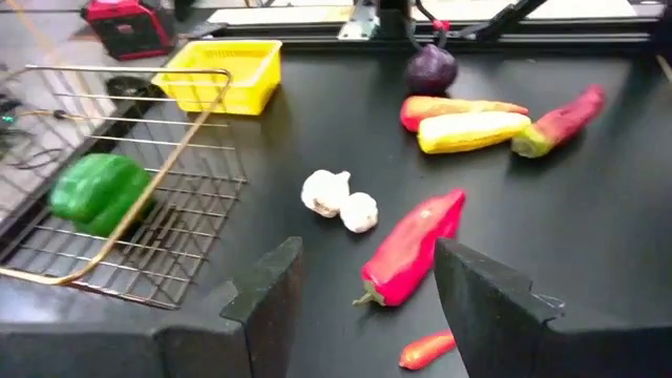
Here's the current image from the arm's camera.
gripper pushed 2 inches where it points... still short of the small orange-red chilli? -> yes
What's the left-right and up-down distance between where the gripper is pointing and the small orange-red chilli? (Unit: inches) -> 2.0 inches to the right, 5.3 inches down
